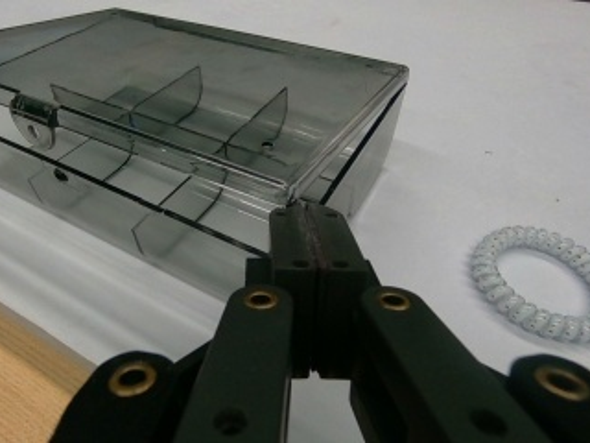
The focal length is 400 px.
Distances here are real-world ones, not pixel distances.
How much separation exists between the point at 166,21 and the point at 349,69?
0.113 meters

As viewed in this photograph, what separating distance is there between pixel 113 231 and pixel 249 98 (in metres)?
0.118

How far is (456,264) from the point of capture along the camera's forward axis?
169 millimetres

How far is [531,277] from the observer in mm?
166

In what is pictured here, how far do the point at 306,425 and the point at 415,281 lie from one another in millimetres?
71

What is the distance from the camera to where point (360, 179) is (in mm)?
167

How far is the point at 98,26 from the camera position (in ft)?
0.730

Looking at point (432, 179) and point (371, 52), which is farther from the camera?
point (371, 52)

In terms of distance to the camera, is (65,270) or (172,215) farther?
(65,270)

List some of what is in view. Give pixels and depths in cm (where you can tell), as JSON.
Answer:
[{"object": "sheet", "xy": [552, 281], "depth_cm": 16.5}, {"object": "box", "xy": [163, 157]}]

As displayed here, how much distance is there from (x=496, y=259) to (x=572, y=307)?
0.099 feet

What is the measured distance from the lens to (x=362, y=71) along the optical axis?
19.1 cm

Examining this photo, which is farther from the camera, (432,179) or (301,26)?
(301,26)

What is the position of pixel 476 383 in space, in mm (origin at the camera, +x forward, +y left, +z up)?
(53, -23, -21)

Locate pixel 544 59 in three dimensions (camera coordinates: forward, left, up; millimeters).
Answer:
(315, -188, 122)

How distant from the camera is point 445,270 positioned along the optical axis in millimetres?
167

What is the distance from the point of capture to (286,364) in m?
0.055

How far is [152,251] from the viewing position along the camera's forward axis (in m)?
0.149
